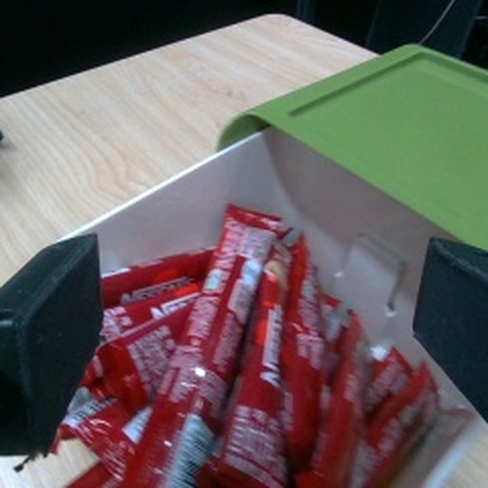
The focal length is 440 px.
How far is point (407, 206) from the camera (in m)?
0.15
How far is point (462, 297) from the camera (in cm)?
8.3
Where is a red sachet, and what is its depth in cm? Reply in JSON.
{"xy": [171, 452], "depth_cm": 12.6}
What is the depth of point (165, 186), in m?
0.18
